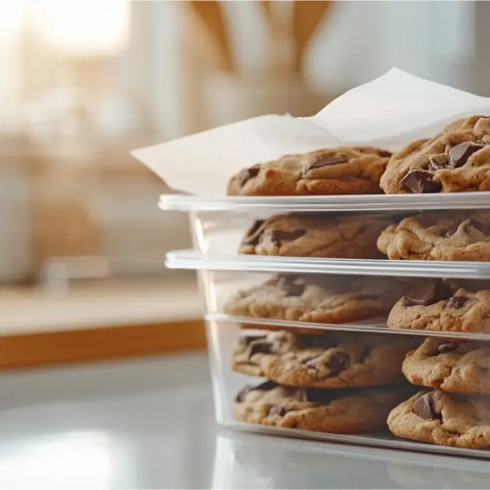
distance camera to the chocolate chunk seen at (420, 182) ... 57 cm
